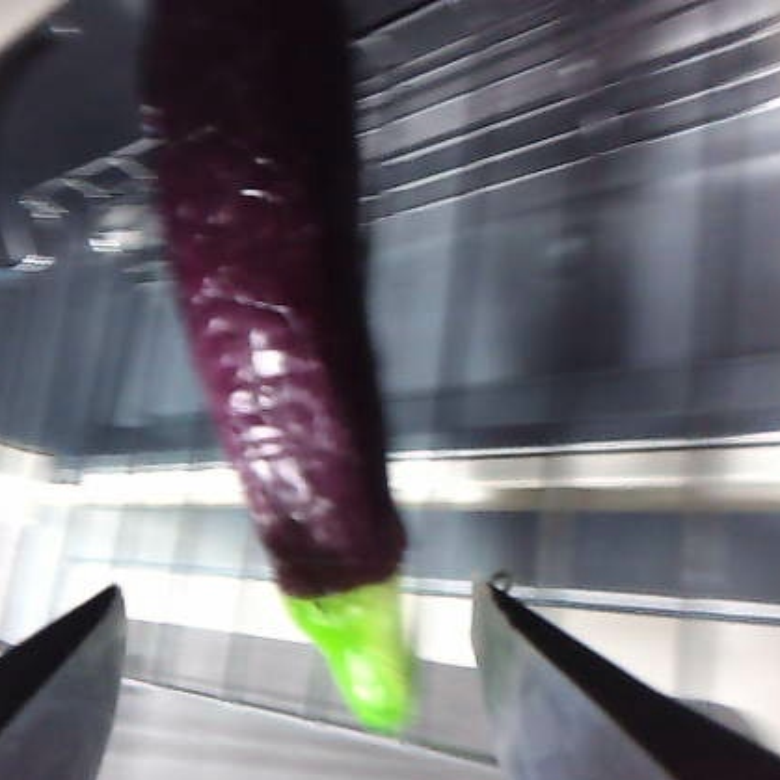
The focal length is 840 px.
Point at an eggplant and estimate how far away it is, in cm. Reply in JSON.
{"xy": [248, 107], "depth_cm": 13.2}
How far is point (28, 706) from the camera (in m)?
0.092
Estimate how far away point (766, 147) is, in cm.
18.3
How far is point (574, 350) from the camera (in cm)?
20.0
